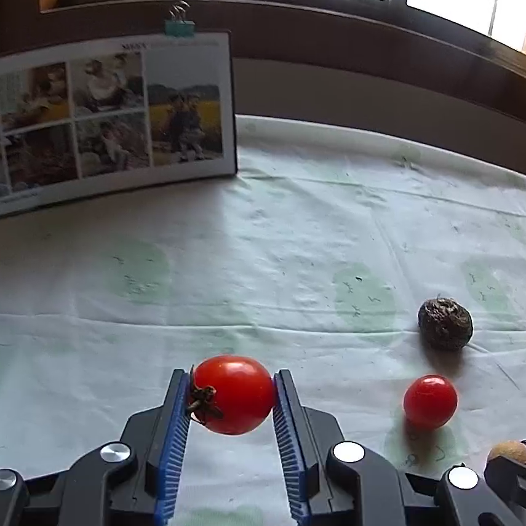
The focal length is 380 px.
Suppose the dark wrinkled fruit at (442, 321) and the red tomato at (231, 399) swapped spots. In the image, which side of the red tomato at (231, 399) would the dark wrinkled fruit at (442, 321) then be on: left or right? -> left
Reading the scene right to left like a line of text, which comes first, the dark wrinkled fruit at (442, 321) or the red tomato at (231, 399)? -> the dark wrinkled fruit
Should the photographer's focus distance for the red tomato at (231, 399) be set nearer or farther compared with that for the dark wrinkled fruit at (442, 321)? -> nearer
Suppose a robot drags the clipped photo board at (18, 132) a little to the right. Relative to the image, is that away from the centre or toward the centre? -> toward the centre
